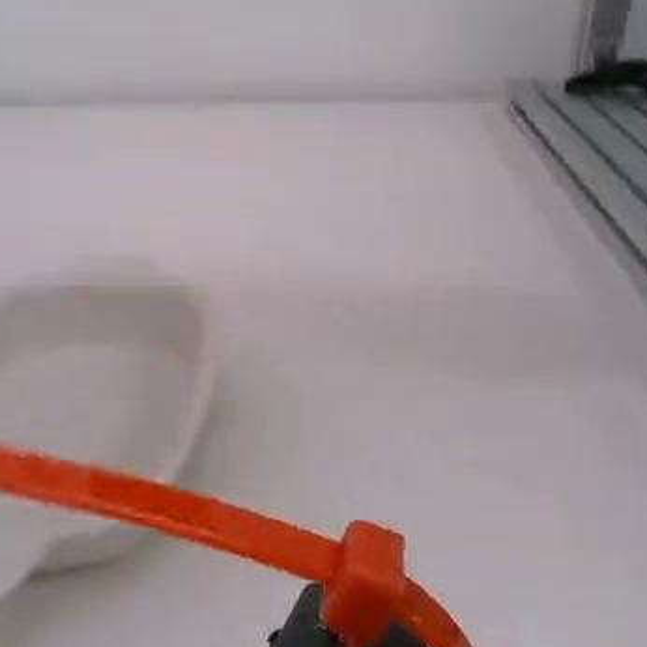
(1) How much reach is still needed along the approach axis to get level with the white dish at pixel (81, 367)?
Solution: 27.9 cm along the approach axis.
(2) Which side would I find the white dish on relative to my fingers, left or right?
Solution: Left, judging by the image.
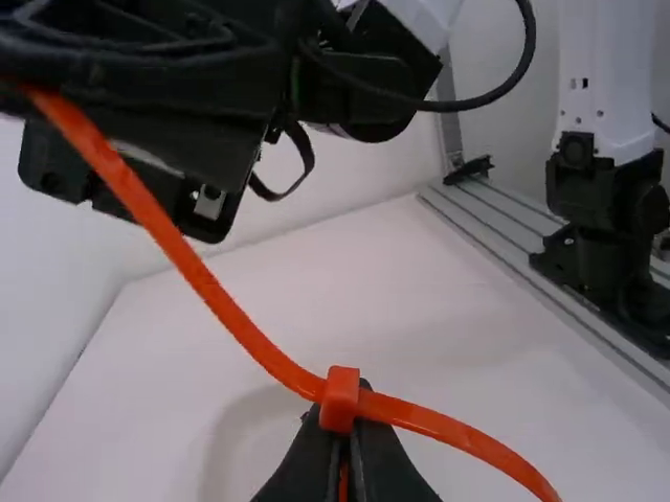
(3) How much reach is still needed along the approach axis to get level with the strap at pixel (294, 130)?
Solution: 11.2 cm along the approach axis.
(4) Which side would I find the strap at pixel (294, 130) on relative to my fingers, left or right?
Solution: Left, judging by the image.
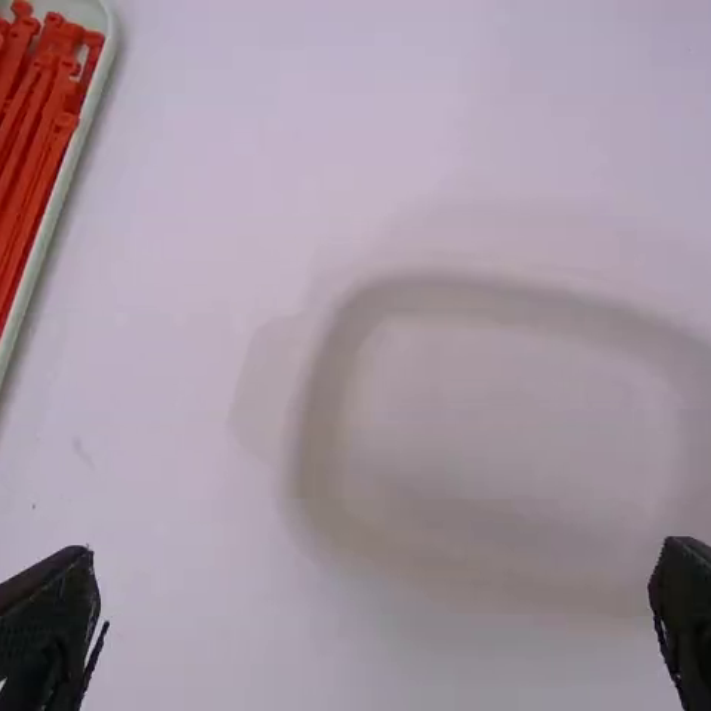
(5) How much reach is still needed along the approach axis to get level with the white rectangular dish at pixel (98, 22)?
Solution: 30.7 cm along the approach axis.
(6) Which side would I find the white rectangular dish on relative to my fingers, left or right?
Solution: Left, judging by the image.
